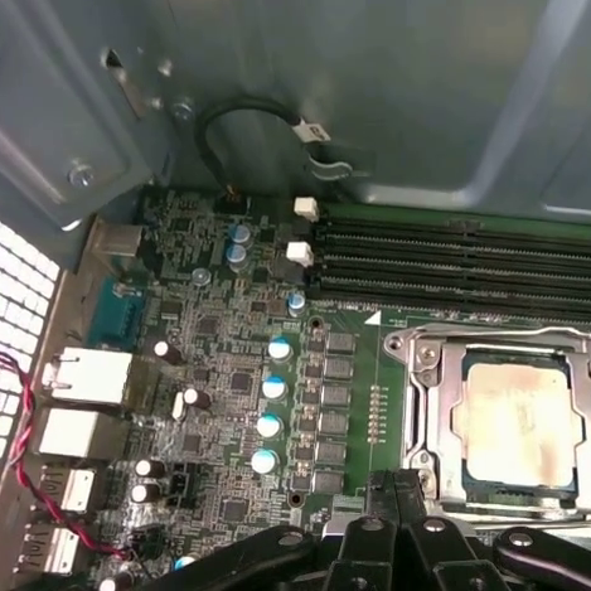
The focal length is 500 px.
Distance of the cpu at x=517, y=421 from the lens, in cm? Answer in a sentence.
The range from the camera to the cpu at x=517, y=421 is 18.3 centimeters.
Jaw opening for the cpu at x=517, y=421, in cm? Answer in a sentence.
From the image, the width of the cpu at x=517, y=421 is estimated at 5.0 centimeters.
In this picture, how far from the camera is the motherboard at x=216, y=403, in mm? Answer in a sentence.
The motherboard at x=216, y=403 lies at roughly 188 millimeters from the camera.
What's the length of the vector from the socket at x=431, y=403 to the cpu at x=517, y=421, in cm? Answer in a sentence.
The actual distance between the socket at x=431, y=403 and the cpu at x=517, y=421 is close to 3.2 centimeters.
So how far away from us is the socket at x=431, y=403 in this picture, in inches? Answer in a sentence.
The depth of the socket at x=431, y=403 is 7.3 inches.
